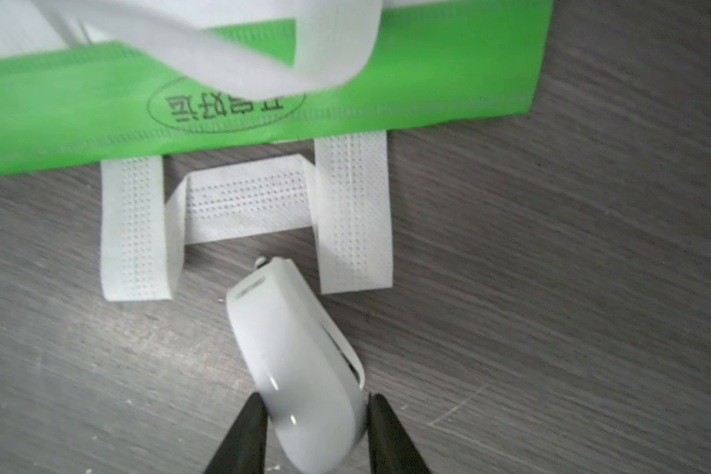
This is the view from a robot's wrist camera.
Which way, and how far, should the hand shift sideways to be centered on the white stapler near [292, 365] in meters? 0.010 left
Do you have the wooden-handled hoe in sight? no
